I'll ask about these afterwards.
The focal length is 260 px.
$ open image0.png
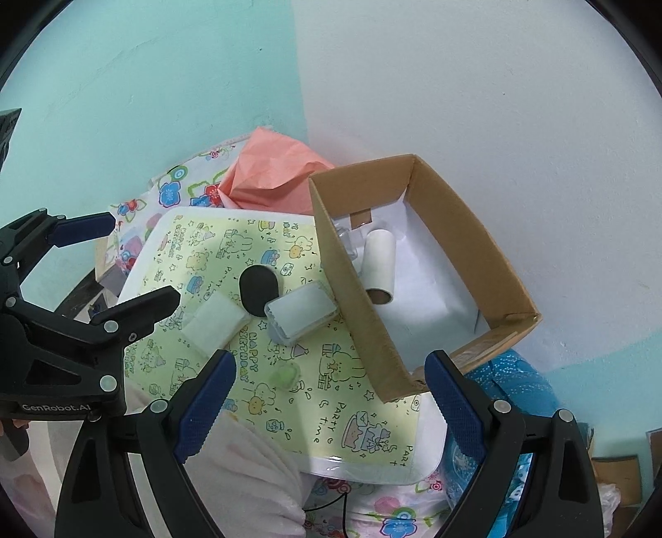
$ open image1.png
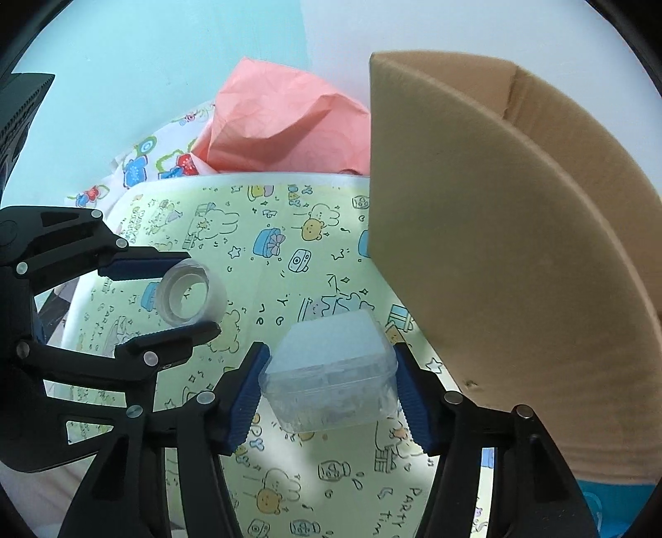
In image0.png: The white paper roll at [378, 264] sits 30.3 cm from the camera.
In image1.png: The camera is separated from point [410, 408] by 8.6 cm.
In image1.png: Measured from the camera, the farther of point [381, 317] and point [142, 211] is point [142, 211].
